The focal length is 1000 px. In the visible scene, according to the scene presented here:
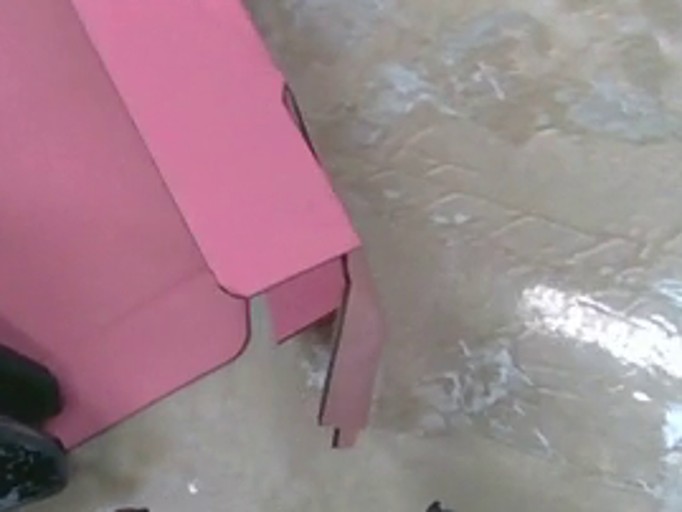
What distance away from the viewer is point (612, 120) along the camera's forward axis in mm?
225

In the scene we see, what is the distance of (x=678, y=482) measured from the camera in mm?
205

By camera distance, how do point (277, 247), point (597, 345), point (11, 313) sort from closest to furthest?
point (277, 247), point (597, 345), point (11, 313)

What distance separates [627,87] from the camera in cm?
22.6

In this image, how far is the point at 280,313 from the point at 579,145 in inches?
2.94

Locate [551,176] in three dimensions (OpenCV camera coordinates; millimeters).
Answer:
(46, -17, 225)

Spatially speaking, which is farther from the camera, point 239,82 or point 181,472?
point 181,472

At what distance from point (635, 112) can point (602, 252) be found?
31mm

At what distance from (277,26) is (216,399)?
8.9cm

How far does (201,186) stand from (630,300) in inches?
4.32

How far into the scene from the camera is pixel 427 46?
23.8cm

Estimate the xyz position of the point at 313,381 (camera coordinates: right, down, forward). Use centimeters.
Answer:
(-0.6, 2.9, 22.5)

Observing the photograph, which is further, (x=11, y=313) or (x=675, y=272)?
(x=11, y=313)

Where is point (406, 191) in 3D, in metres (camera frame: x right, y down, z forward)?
(0.015, -0.014, 0.231)

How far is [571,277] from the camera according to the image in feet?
0.718

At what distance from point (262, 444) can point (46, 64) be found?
110mm

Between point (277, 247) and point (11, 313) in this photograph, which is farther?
point (11, 313)

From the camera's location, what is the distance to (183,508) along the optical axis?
22.4 cm

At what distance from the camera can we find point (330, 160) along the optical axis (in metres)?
0.236

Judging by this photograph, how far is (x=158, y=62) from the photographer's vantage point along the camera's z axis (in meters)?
0.149

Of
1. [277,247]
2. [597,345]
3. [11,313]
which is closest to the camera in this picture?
[277,247]

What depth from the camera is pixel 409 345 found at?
8.75 inches

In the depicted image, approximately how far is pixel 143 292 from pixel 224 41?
0.327 ft
